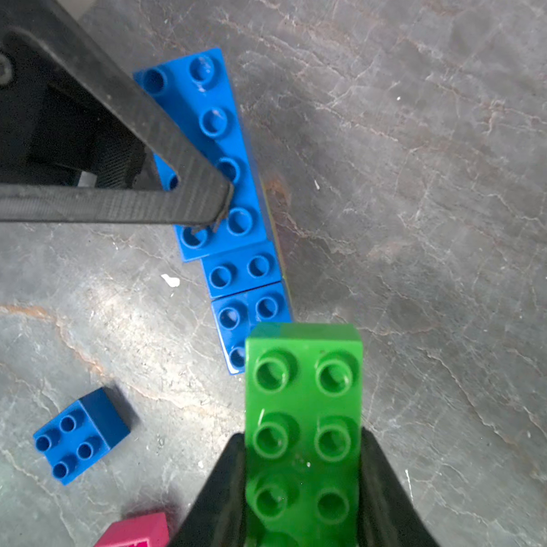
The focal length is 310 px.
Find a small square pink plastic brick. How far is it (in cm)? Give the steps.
Position in the image: (143, 530)
Opposite edges: (106, 529), (167, 529)
Size in the image = 167 − 106 = 61 px
Physical size ≈ 3.3 cm
Depth = focal length × physical size ÷ size in the image = 310 × 3.3 ÷ 61 = 16.8 cm
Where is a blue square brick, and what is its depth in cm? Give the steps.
Position in the image: (86, 430)
Opposite edges: (62, 411), (99, 459)
Size in the image = √((99 − 62)² + (459 − 411)²) = 61 px
Physical size ≈ 3.1 cm
Depth = focal length × physical size ÷ size in the image = 310 × 3.1 ÷ 61 = 15.8 cm
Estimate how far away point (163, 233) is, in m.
0.188
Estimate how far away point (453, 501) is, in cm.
18.1
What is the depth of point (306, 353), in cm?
7.9
